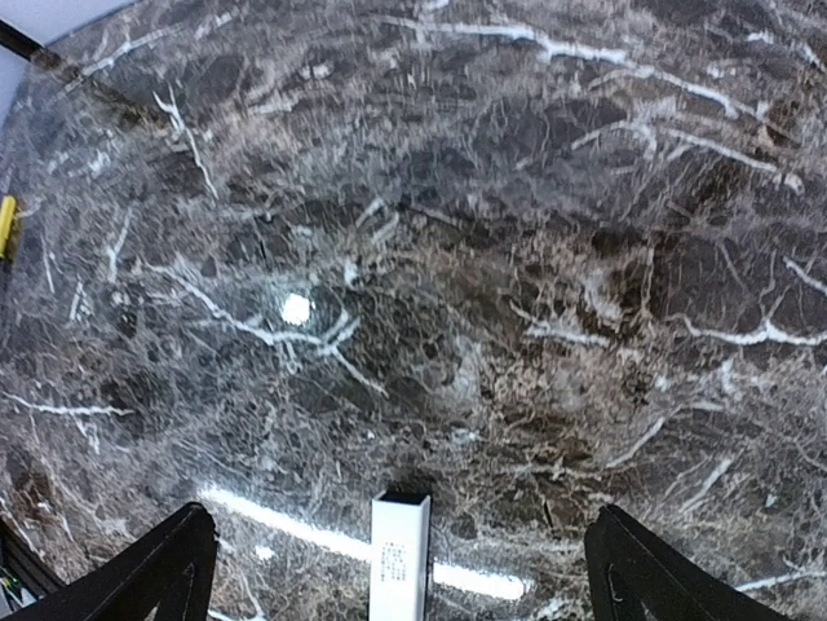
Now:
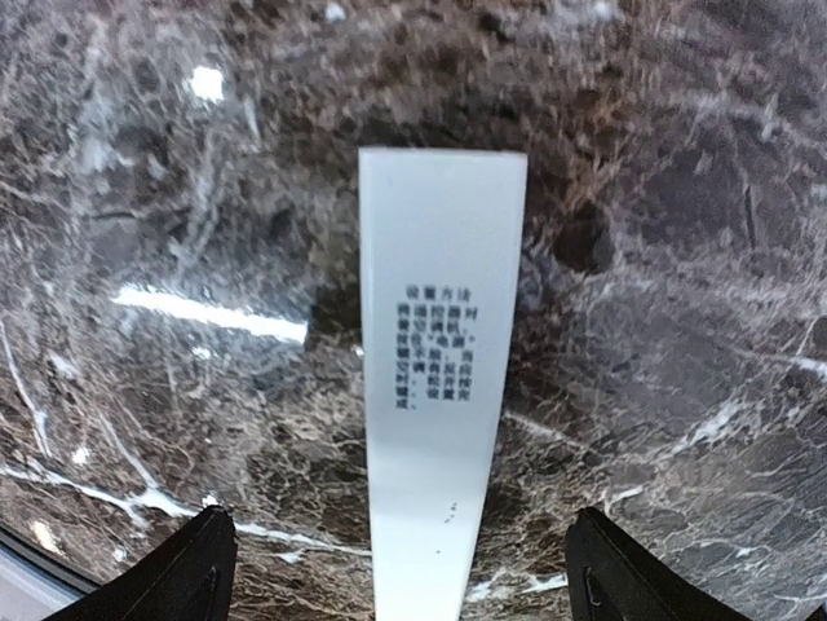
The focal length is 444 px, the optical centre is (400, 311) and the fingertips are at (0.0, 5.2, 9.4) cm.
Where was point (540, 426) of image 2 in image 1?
[451, 602]
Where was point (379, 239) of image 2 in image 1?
[377, 530]
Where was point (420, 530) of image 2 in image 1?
out of view
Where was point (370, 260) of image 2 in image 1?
[373, 533]
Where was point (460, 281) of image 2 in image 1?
[401, 541]
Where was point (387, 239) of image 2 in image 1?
[379, 529]
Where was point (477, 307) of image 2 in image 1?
[406, 550]
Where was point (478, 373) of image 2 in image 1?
[408, 572]
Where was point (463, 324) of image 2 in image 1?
[402, 555]
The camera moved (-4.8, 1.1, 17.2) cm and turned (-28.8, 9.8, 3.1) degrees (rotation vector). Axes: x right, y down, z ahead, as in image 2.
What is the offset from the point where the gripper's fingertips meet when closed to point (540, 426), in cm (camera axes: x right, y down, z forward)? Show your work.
Match in image 1: (451, 602)
Lens distortion: large, but it has little effect on this depth
Without the rotation = (451, 602) rotated by (28.8, -9.8, -3.1) degrees = (379, 344)
Disparity in x = 379 - 540 = -161 px
Pixels from centre = 379 - 400 = -21 px
Depth = (focal length * move right - pixels from centre * move ahead) / disparity = (444 * (-4.8) - (-21) * 17.2) / (-161) = (-2131.2 - (-361.2)) / (-161) = -1770 / (-161) = 11.0 cm
Right of the camera ~ 3.7 cm
Down from the camera ~ 3.0 cm
Offset = (right, down, depth) - fingertips = (3.7, 3.0, 11.0) - (0.0, 5.2, 9.4) = (3.7, -2.2, 1.6) cm
Between the fingers? no
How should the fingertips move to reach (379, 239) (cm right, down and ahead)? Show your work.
Match in image 1: (377, 530)
Lens distortion: large, but it has little effect on this depth
Without the rotation = (377, 530) rotated by (28.8, -9.8, -3.1) degrees = (310, 296)
Disparity in x = 310 - 379 = -69 px
Pixels from centre = 310 - 400 = -90 px
Depth = (focal length * move right - pixels from centre * move ahead) / disparity = (444 * (-4.8) - (-90) * 17.2) / (-69) = (-2131.2 - (-1548)) / (-69) = -583.2 / (-69) = 8.5 cm
Right of the camera = (x - centre x) * depth / focal length = (379 - 400) * 8.5 / 444 = -0.4 cm
Down from the camera = (y - centre y) * depth / focal length = (239 - 311) * 8.5 / 444 = -1.4 cm
Offset = (right, down, depth) - fingertips = (-0.4, -1.4, 8.5) - (0.0, 5.2, 9.4) = (-0.4, -6.6, -0.9) cm
Between the fingers? no
